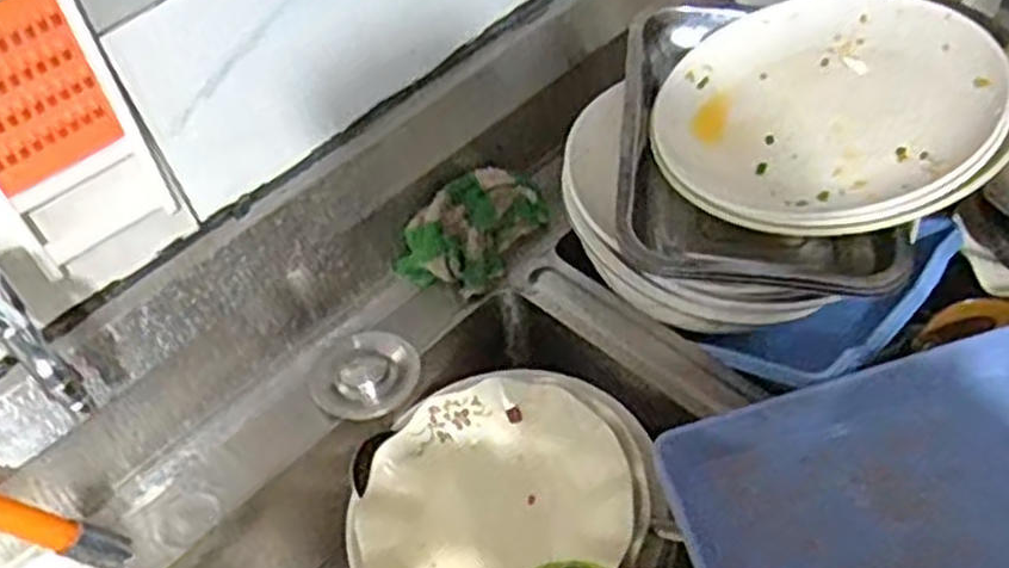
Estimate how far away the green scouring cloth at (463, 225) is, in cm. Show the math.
Opposite edges: (517, 174), (424, 287)
Physical size ≈ 12.6 cm
Apparent size = sqrt((517 - 424)^2 + (287 - 174)^2) = 146 px
Focal length ≈ 910 px
Distance = focal length * physical size / apparent size = 910 * 12.6 / 146 = 78.5 cm
